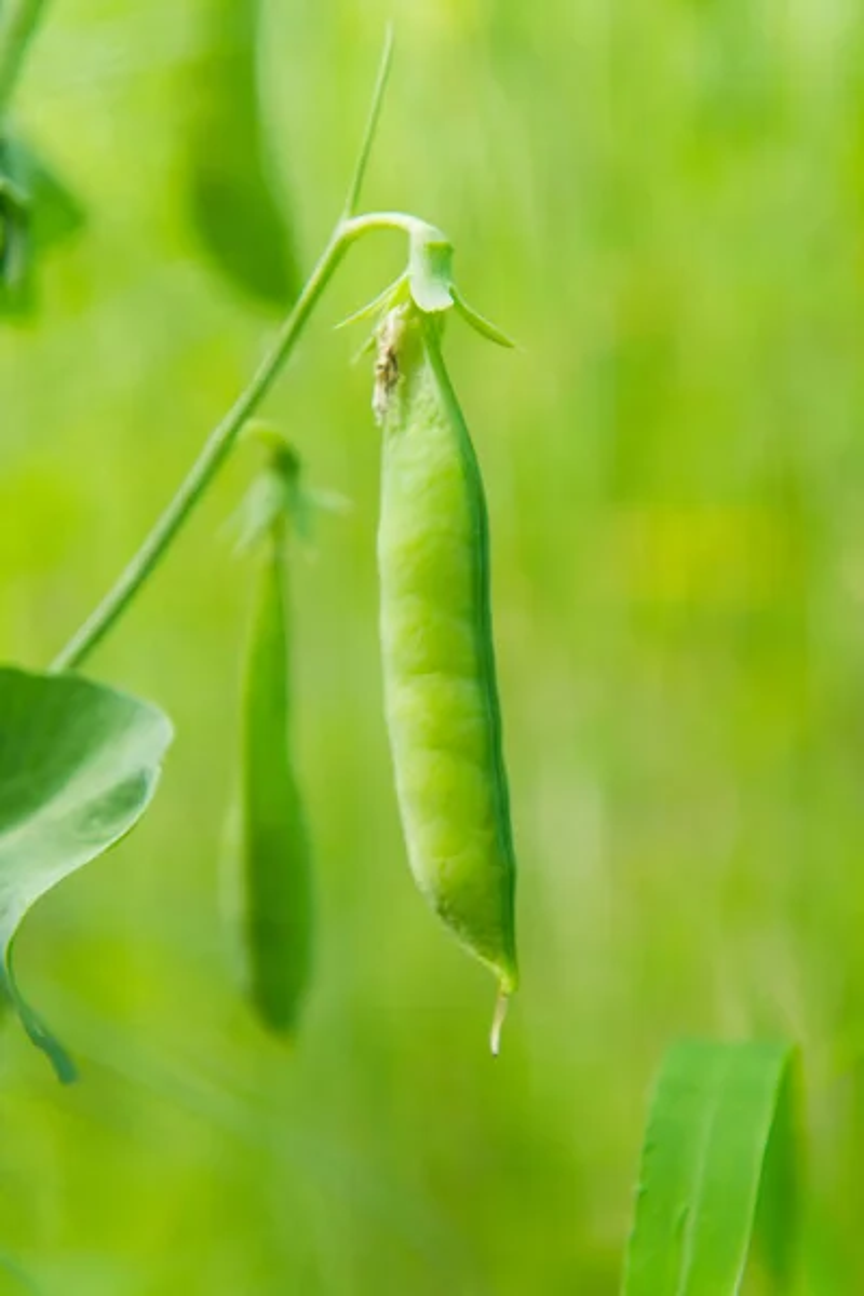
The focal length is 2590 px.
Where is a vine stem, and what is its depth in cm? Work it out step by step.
Position in the image: (247, 396)
Endpoints: (72, 668), (389, 33)
Size in the image = √((389 − 72)² + (668 − 33)²) = 710 px
True size ≈ 6.8 cm
Depth = focal length × true size ÷ size in the image = 2590 × 6.8 ÷ 710 = 24.8 cm
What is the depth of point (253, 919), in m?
0.311
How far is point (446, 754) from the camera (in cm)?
23.2
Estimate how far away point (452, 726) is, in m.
0.231
